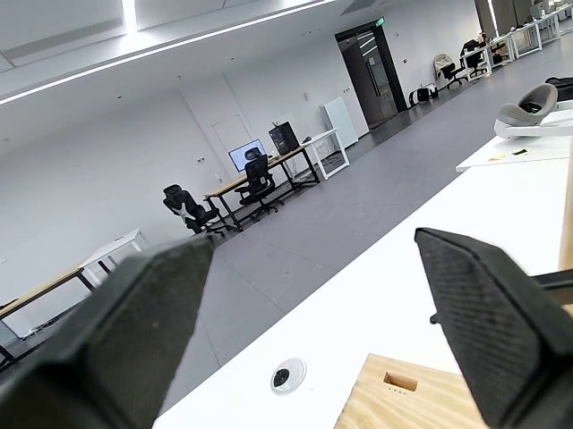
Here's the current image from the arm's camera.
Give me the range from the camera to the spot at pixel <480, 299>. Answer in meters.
0.063m

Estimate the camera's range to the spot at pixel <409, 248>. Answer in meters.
0.548m

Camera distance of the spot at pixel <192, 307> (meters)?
0.080m

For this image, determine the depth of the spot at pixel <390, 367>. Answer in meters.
0.293m

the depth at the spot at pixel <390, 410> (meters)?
0.252m

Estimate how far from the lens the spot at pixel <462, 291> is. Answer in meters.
0.070m

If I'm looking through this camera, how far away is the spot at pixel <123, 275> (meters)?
0.062m

